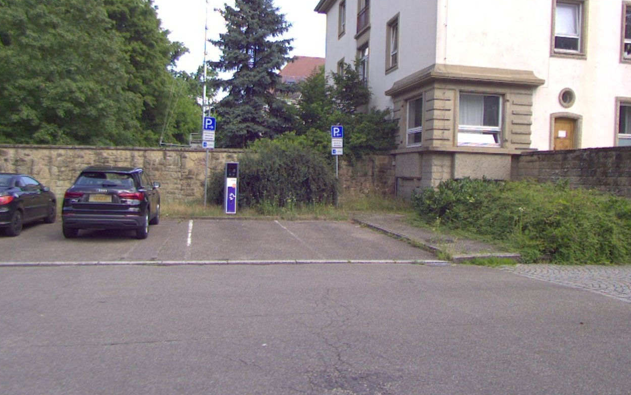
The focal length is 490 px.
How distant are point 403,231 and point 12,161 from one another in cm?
1406

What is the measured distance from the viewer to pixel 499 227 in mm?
11854

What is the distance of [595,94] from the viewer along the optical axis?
18.8 meters

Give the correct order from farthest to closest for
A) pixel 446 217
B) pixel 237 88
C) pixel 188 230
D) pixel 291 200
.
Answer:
pixel 237 88, pixel 291 200, pixel 446 217, pixel 188 230

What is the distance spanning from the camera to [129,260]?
8.69m

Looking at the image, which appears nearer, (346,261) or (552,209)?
(346,261)

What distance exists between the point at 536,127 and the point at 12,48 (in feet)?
94.5

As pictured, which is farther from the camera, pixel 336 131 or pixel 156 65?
pixel 156 65

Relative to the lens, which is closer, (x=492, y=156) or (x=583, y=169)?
(x=583, y=169)

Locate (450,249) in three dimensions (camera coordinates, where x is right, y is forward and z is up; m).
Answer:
(2.74, 10.15, -1.00)

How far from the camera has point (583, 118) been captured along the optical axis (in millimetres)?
18732

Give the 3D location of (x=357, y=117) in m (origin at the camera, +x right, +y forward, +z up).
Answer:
(1.99, 23.49, 3.65)

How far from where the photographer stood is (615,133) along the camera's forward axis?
63.2 feet

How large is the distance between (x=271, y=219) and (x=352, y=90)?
9.86 m

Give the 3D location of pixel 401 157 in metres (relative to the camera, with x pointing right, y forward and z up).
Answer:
(3.32, 19.23, 1.50)

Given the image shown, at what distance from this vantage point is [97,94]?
27.6 metres

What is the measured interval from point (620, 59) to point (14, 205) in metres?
21.0

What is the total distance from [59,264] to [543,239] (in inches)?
361

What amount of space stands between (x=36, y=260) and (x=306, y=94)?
14.7 meters

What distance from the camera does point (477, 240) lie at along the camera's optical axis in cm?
1128

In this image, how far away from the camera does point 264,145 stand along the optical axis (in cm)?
1701

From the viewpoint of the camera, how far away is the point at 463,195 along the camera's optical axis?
530 inches

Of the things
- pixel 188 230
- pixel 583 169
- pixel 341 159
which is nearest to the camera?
pixel 188 230
